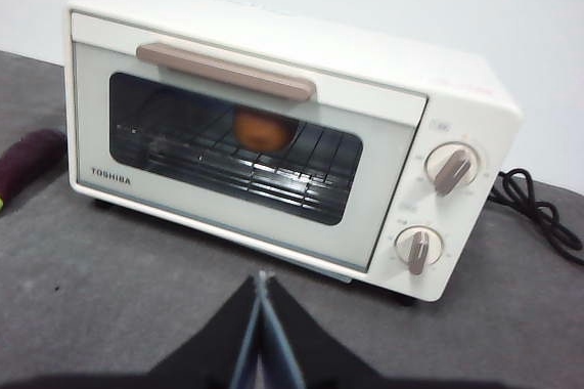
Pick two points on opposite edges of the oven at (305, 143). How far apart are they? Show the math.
Real size ≈ 35.7 cm
Edges: (65, 85), (490, 188)
Size in pixels = √((490 − 65)² + (188 − 85)²) = 437 px
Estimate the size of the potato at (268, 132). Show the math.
Real size ≈ 4.9 cm
Edges: (233, 124), (291, 138)
Size in pixels = √((291 − 233)² + (138 − 124)²) = 60 px
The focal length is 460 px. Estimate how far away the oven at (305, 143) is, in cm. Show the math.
Depth = focal length × real size ÷ size in pixels = 460 × 35.7 ÷ 437 = 37.6 cm
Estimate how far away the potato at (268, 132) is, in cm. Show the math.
Depth = focal length × real size ÷ size in pixels = 460 × 4.9 ÷ 60 = 37.6 cm
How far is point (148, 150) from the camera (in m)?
0.416
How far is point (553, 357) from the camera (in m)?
0.409
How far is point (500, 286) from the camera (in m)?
0.491
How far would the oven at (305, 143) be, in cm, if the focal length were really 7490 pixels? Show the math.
Depth = focal length × real size ÷ size in pixels = 7490 × 35.7 ÷ 437 = 611.9 cm
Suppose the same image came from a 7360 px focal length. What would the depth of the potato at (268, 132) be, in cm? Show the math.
Depth = focal length × real size ÷ size in pixels = 7360 × 4.9 ÷ 60 = 601.1 cm
